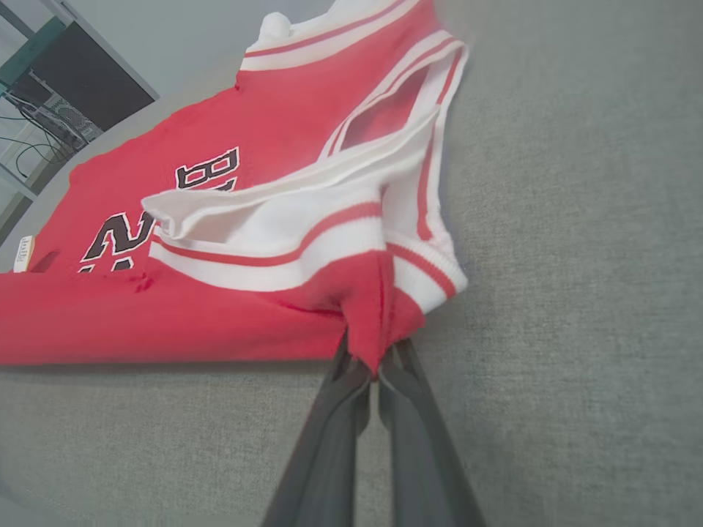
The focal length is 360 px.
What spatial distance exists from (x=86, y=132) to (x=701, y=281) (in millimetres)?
1425

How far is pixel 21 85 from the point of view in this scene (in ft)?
3.227

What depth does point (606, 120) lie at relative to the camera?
0.133 metres

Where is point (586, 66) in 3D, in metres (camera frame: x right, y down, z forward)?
(0.102, -0.086, 0.149)

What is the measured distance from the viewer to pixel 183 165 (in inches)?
10.36

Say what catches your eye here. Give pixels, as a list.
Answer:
- red fabric [254, 292]

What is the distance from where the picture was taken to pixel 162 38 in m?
0.686

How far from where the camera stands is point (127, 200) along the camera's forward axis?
283 millimetres

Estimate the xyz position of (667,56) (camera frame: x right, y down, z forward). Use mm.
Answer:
(127, -84, 134)

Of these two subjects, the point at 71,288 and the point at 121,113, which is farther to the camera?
the point at 121,113

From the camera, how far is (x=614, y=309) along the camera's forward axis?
10.6cm

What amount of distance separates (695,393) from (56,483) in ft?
0.972

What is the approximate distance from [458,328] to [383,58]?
6.12 inches

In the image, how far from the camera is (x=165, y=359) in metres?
0.169

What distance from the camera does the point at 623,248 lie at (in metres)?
0.111

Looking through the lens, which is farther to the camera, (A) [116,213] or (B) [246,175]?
(A) [116,213]

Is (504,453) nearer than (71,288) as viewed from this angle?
Yes

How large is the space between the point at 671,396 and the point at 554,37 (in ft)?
0.542
